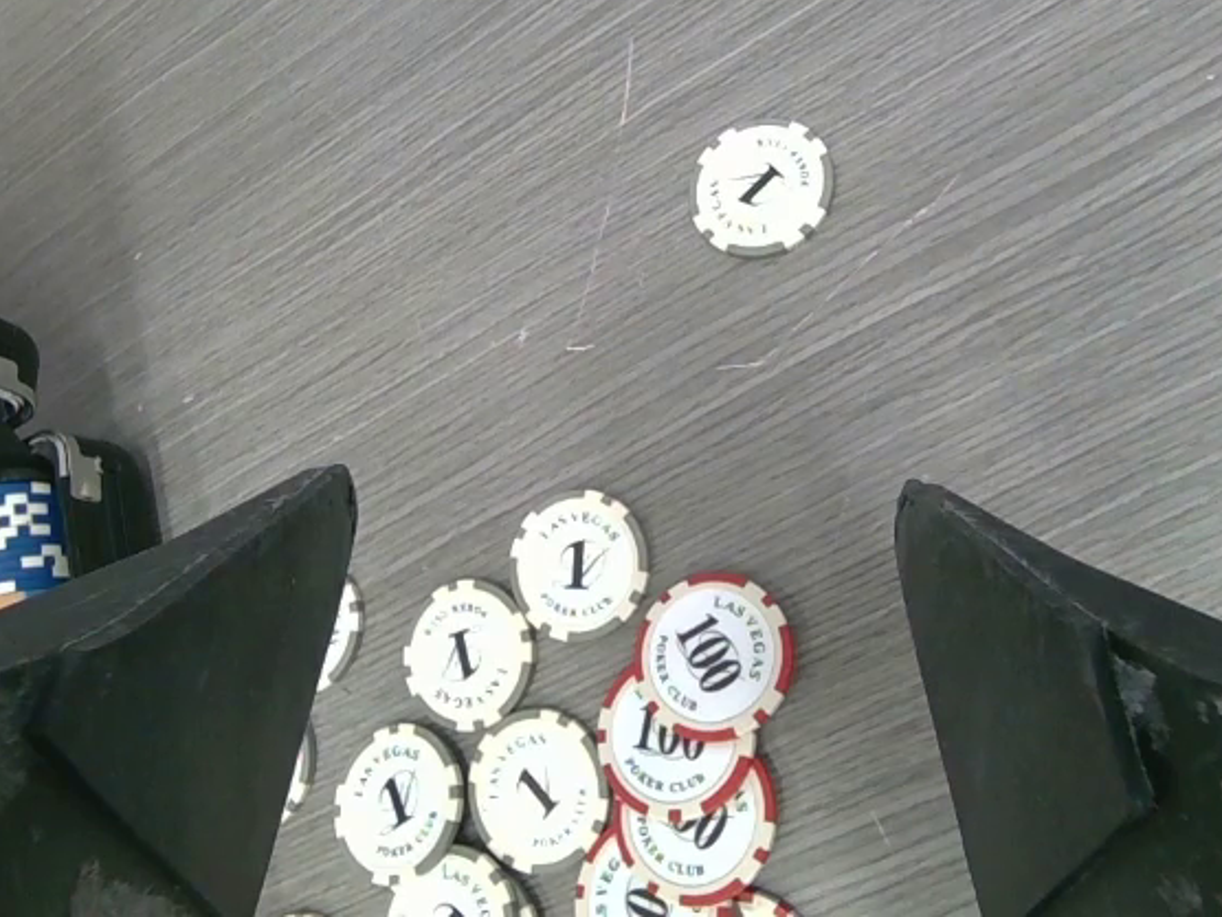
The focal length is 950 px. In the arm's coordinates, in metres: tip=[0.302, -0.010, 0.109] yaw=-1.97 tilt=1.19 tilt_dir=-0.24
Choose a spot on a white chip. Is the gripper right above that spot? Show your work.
White chip: pixel (581, 575)
Where the gripper would land: (774, 560)
Gap right in the image ≈ -0.051 m
Gap up in the image ≈ -0.002 m
Image right, in the arm's axes = (cos(yaw), sin(yaw)) = (cos(-1.97), sin(-1.97)) = (-0.389, -0.921)
Image up, in the arm's axes = (-sin(yaw), cos(yaw)) = (0.921, -0.389)
Move = gap right × image right + gap up × image up = -0.051 × (-0.389, -0.921) + (-0.002) × (0.921, -0.389) = (0.018, 0.048) m
Target = tip + move = (0.302, -0.010) + (0.018, 0.048) = (0.320, 0.038) m
Length of the move = √(0.018² + 0.048²) = 0.051 m
Lined up (within 0.02 m)? 0.051 ≥ 0.02, so no
